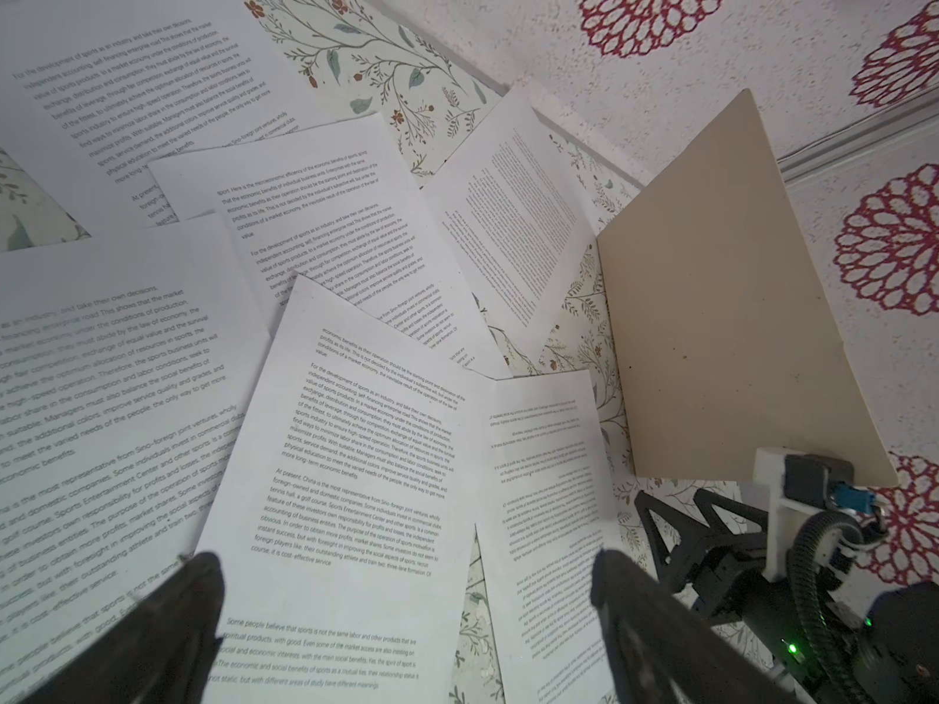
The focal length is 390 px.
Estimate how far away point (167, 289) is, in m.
0.248
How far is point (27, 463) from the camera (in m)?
0.197
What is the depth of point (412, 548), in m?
0.304
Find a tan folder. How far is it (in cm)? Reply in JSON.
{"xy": [735, 370], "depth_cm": 36.5}
